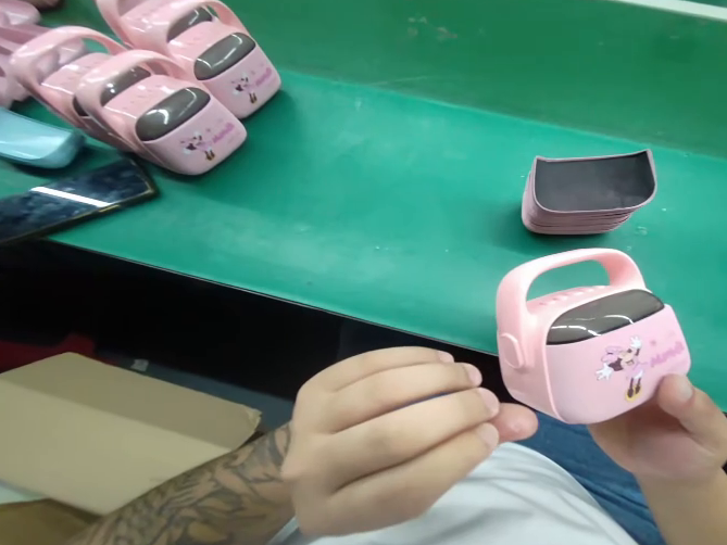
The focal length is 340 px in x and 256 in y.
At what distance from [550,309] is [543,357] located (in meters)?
0.036

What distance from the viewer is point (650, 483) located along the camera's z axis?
171mm

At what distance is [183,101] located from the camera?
414mm

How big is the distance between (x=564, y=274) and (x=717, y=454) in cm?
20.5

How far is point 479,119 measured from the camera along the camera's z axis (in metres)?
0.431

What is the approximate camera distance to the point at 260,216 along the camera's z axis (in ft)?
1.408

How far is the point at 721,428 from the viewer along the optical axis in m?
0.131

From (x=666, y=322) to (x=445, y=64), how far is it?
1.774 ft

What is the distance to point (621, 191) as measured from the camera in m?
0.267

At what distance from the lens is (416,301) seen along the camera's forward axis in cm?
34.0

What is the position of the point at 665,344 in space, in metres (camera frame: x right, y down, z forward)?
(0.162, 0.051, 0.147)

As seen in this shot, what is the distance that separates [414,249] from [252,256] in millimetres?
172

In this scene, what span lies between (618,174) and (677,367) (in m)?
0.233

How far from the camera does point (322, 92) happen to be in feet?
1.657

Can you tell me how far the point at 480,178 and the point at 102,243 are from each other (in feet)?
1.387

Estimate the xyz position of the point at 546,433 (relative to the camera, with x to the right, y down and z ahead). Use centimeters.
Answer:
(21.8, 26.2, 35.9)

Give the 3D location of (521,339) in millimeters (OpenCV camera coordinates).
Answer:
(80, 45, 158)

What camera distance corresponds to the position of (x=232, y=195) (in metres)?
0.452
